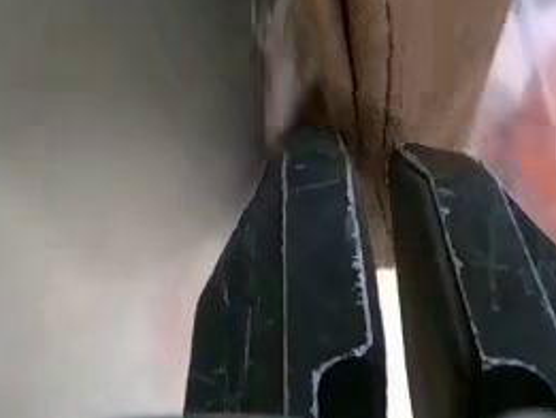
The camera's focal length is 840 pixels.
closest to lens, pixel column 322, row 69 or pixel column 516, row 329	Pixel column 516, row 329
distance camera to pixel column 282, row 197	83 mm
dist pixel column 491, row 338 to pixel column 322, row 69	50 mm
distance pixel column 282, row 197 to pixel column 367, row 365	22 mm
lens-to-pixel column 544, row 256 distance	75 mm
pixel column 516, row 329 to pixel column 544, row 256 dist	10 mm
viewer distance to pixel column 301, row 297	70 mm
